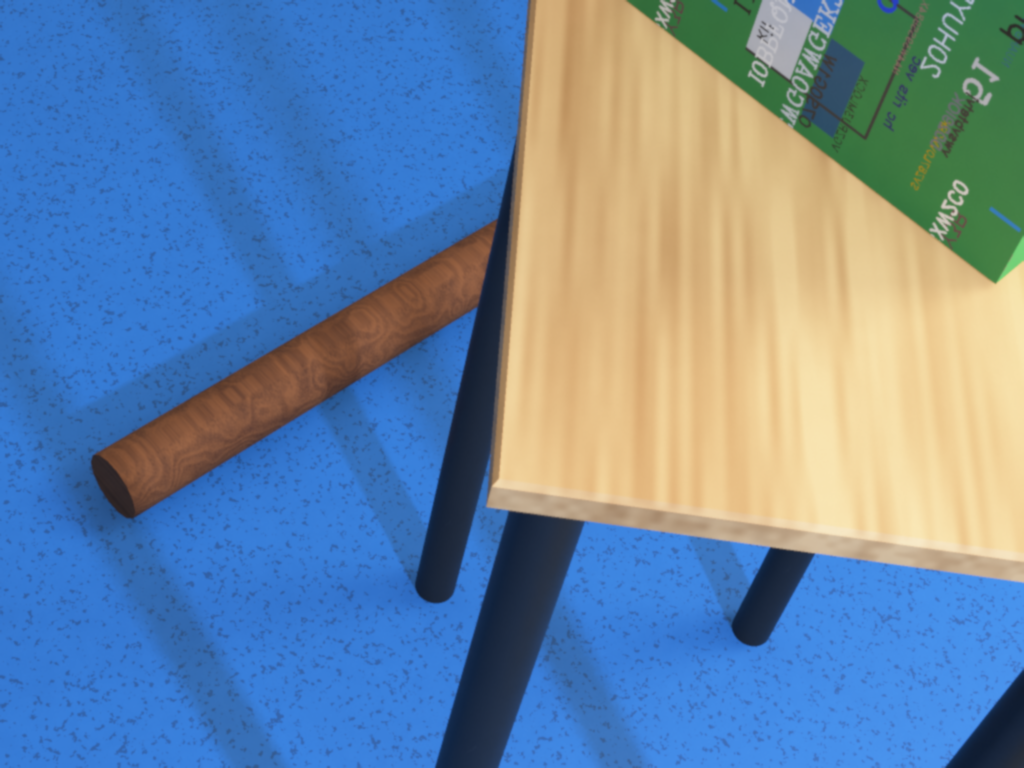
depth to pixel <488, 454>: 54.4 cm
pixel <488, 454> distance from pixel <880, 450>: 24.9 cm
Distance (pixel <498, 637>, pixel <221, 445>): 27.9 cm
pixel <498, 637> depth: 34.9 cm
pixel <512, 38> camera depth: 78.6 cm
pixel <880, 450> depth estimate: 30.5 cm
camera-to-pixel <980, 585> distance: 64.9 cm
